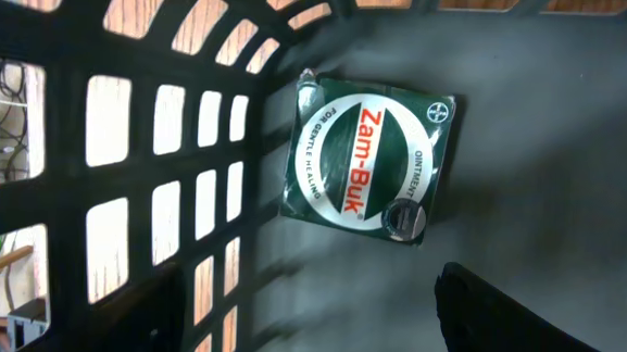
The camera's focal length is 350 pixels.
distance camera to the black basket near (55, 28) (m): 0.07
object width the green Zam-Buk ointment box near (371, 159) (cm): 6
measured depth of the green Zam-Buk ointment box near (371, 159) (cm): 14
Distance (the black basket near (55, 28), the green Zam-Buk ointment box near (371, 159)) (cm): 11
